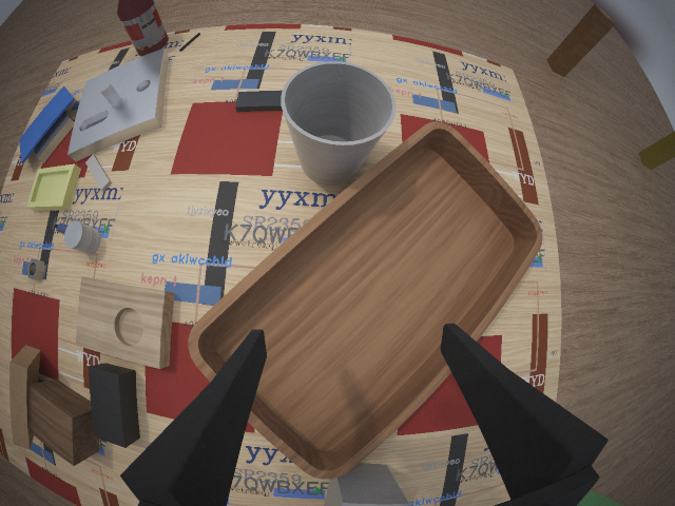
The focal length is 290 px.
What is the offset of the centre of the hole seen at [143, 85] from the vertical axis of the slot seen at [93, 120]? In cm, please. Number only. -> 8.3
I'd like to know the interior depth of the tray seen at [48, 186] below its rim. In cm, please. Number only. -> 0.8
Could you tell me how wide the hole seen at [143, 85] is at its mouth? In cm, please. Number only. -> 2.1
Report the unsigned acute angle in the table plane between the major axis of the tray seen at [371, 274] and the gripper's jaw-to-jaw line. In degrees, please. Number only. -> 43
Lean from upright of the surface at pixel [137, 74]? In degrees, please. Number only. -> 90
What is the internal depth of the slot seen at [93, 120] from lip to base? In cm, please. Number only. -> 1.2
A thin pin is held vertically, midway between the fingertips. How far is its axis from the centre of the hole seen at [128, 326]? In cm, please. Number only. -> 20.0
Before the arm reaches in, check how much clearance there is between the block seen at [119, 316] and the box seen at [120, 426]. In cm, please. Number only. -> 1.3
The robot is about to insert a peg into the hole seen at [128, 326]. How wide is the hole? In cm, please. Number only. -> 3.7
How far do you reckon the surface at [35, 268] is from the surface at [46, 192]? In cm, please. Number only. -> 10.3
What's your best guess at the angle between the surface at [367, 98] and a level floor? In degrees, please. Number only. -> 82
